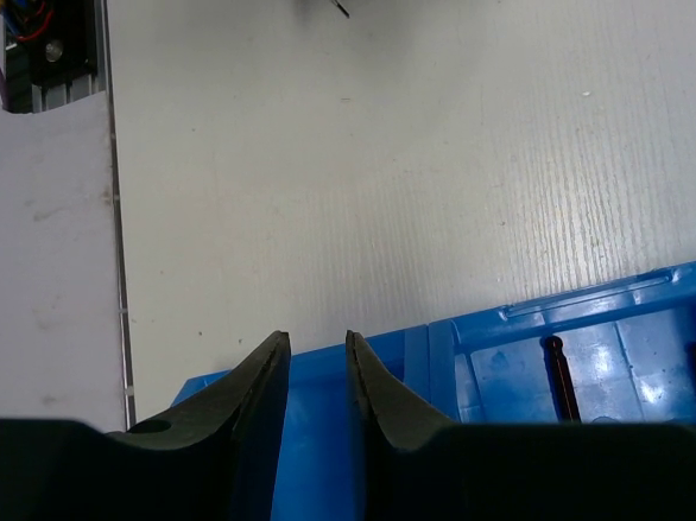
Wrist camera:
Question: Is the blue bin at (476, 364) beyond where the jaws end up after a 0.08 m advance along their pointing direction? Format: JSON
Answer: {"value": false}

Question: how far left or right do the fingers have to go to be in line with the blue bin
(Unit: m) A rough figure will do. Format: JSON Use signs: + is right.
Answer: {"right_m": 0.09}

